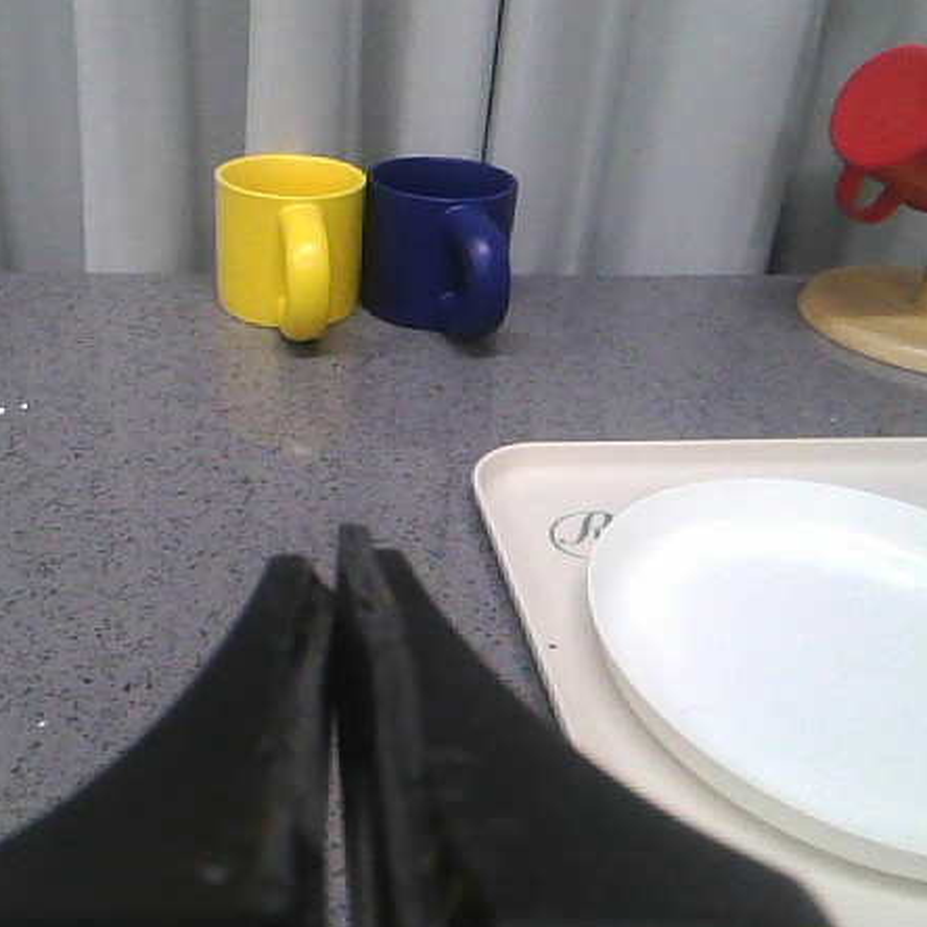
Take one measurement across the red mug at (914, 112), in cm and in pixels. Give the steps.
True span ≈ 8.4 cm
Edge pixels: (914, 44), (914, 208)
Span in pixels = 208 - 44 = 164 px
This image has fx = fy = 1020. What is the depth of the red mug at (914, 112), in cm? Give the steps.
Depth = focal length * true span / span in pixels = 1020 * 8.4 / 164 = 52.2 cm
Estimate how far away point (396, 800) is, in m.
0.079
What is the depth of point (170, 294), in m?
0.640
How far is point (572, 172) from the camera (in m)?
0.673
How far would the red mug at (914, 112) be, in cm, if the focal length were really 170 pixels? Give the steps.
Depth = focal length * true span / span in pixels = 170 * 8.4 / 164 = 8.7 cm
